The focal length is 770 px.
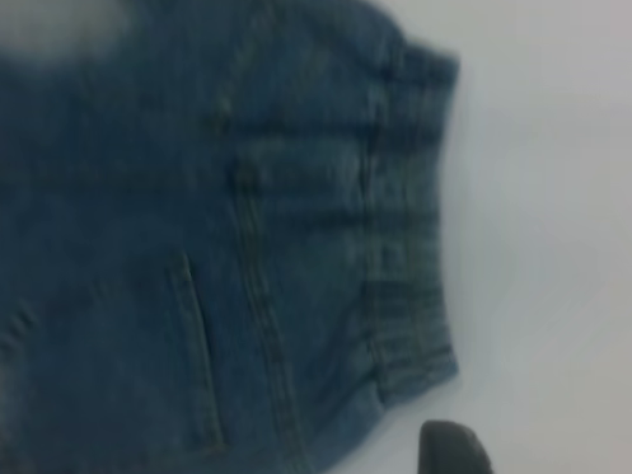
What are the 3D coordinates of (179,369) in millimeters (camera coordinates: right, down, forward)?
(-74, 72, 417)

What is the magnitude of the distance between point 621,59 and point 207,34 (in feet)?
0.883

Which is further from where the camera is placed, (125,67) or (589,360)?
(125,67)

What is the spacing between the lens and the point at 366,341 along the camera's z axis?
1.311 feet

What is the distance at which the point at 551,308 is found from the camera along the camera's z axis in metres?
0.418

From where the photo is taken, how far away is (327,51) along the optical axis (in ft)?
1.715

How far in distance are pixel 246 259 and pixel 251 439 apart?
0.101 m

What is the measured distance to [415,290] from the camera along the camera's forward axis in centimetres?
41.3

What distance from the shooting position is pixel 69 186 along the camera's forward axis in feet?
1.589

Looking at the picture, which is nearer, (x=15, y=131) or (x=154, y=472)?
(x=154, y=472)

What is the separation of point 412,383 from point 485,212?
122 millimetres

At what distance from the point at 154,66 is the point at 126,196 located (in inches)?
4.41

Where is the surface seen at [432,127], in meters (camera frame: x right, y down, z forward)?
(0.071, -0.066, 0.476)

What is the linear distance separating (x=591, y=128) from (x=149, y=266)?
0.890ft

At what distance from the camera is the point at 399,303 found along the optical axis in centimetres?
40.9

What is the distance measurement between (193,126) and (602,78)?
25.3 centimetres

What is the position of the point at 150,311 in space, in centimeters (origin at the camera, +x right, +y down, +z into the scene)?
(-9.4, 4.3, 43.5)

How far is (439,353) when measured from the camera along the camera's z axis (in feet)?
1.256

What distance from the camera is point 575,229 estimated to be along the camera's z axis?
0.438 metres

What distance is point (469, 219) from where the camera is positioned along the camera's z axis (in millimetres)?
449
